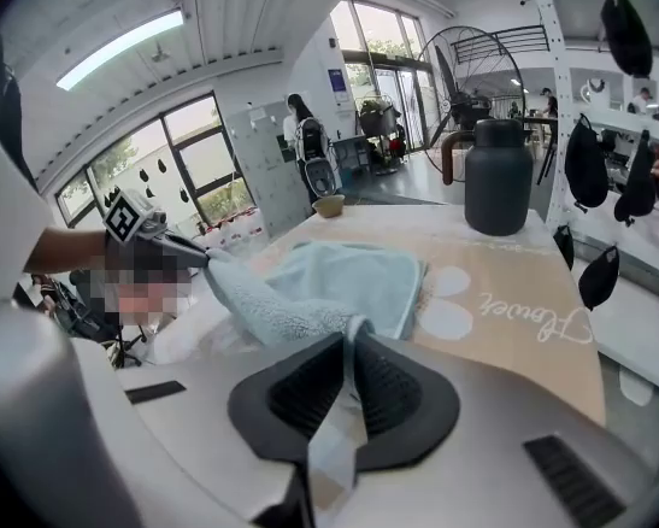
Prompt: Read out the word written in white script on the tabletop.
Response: Flower

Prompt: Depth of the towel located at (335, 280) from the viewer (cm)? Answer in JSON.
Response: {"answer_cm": 31.1}

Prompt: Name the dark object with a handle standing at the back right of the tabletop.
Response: It is a dark jug with a brown handle.

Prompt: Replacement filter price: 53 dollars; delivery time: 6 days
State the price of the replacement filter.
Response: The replacement filter costs 53 dollars.

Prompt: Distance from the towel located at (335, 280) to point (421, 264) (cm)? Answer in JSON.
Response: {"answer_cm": 15.1}

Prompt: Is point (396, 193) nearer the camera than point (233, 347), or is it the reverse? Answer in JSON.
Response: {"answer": "point (233, 347)"}

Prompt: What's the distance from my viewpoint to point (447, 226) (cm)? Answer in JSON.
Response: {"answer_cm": 35.6}

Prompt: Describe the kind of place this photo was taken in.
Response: An indoor workshop or lab

